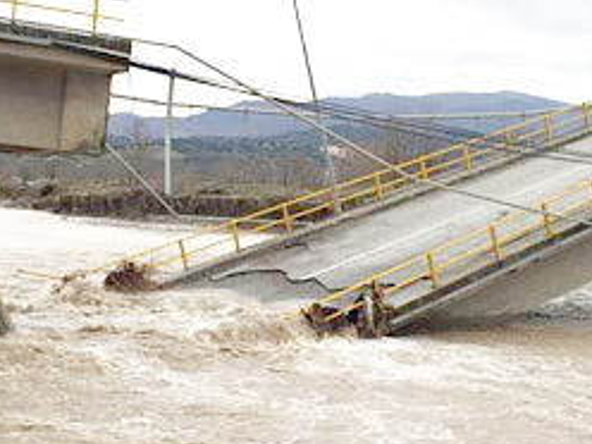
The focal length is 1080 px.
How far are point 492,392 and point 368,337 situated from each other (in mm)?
3815

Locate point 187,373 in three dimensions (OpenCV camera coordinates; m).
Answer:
(-1.44, 2.01, 14.27)

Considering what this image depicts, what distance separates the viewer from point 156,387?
13256mm

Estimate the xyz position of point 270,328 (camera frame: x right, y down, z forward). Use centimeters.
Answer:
(-39, 165, 1669)

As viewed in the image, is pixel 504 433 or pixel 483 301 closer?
pixel 504 433

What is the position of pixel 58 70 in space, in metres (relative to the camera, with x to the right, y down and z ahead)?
(-3.58, -2.28, 16.26)

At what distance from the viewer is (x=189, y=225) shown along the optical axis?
60387mm

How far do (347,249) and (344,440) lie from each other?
10115 millimetres

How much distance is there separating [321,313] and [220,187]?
61.8 meters

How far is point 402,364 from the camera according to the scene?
51.0 feet

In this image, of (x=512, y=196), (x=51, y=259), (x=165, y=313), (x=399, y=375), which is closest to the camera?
(x=399, y=375)

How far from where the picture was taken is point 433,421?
12096mm

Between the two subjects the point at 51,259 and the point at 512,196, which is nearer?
the point at 512,196

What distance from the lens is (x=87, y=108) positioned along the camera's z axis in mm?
16426

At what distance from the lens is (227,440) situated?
10.8 metres

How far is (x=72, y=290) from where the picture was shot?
20171 mm

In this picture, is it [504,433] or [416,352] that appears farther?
[416,352]

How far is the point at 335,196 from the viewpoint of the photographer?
72.1 ft

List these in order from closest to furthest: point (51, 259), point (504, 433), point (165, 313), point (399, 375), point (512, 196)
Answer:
point (504, 433)
point (399, 375)
point (165, 313)
point (512, 196)
point (51, 259)

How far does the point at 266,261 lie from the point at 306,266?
1.02 metres

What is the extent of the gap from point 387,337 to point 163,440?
24.2 ft

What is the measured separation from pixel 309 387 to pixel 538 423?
2.98m

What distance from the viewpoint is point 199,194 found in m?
74.3
